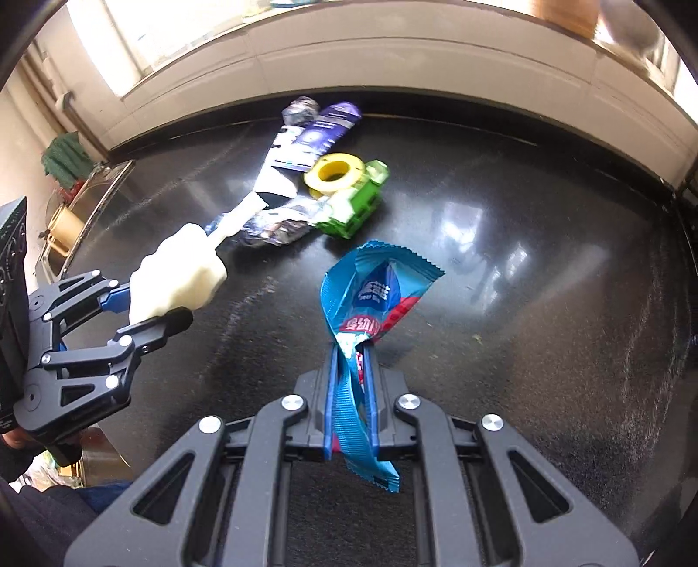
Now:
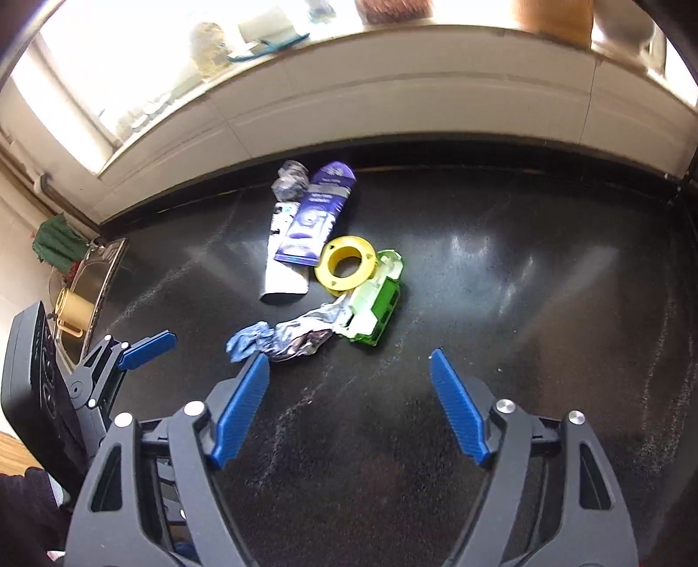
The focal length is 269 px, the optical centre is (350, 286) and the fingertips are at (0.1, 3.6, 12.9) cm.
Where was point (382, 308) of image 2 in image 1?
[359, 203]
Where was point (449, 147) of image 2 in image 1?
[450, 106]
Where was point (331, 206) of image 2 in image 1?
[332, 131]
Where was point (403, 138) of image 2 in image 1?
[410, 92]
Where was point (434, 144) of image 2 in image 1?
[436, 101]
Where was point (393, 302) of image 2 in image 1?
[371, 203]
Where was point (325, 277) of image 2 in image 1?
[312, 181]
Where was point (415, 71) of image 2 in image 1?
[429, 35]
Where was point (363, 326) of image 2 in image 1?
[338, 215]
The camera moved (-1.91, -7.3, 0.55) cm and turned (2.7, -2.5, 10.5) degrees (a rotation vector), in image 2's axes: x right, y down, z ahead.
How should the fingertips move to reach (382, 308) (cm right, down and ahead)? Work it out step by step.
Match in image 1: (359, 203)
Lens distortion: small
Without the rotation = (359, 203) rotated by (-2.7, 2.5, -10.5) degrees = (357, 215)
Shift in y = 215 - 308 = -93 px
Pixels from centre = 215 - 286 = -71 px
Depth = (focal length * move down - pixels from centre * move ahead) / shift = (269 * (-7.3) - (-71) * 0.55) / (-93) = (-1963.7 - (-39.05)) / (-93) = -1924.65 / (-93) = 20.7 cm
Right of the camera = (x - centre x) * depth / focal length = (382 - 350) * 20.7 / 269 = 2.5 cm
Down from the camera = (y - centre y) * depth / focal length = (308 - 286) * 20.7 / 269 = 1.7 cm
Offset = (right, down, depth) - fingertips = (2.5, 1.7, 20.7) - (0.1, 3.6, 12.9) = (2.4, -1.9, 7.8) cm
If I closed now, would that point be between the fingertips? no
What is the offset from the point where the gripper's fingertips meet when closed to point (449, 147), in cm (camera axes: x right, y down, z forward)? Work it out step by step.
Match in image 1: (450, 106)
Lens distortion: too large to triangulate
Depth by eye ≈ 25.9 cm
Right of the camera ≈ 11.1 cm
Down from the camera ≈ -15.6 cm
Offset = (right, down, depth) - fingertips = (11.1, -15.6, 25.9) - (0.1, 3.6, 12.9) = (11.0, -19.2, 13.0) cm
If I closed now, would that point be between the fingertips? no
